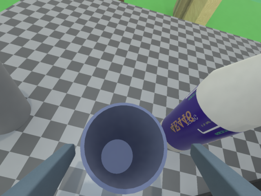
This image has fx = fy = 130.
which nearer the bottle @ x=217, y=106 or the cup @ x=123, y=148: The bottle.
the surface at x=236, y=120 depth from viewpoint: 100 millimetres.
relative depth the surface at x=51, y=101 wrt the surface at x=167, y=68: -91 millimetres.
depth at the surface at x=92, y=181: 165 millimetres.
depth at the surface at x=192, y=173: 192 millimetres.
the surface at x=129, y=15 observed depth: 403 millimetres.
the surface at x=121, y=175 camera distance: 150 millimetres.
